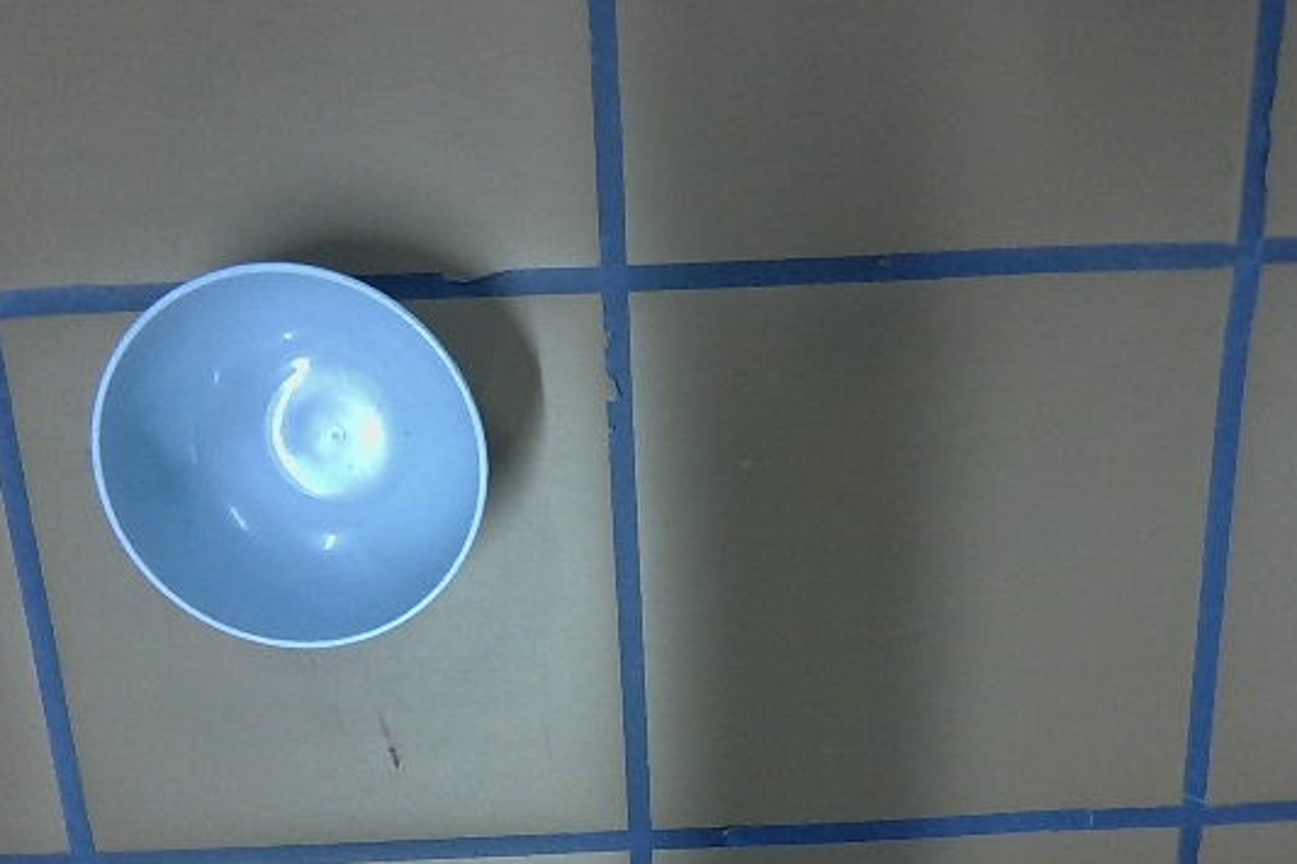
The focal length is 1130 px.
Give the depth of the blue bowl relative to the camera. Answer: 439 millimetres
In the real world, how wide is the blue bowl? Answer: 135 millimetres
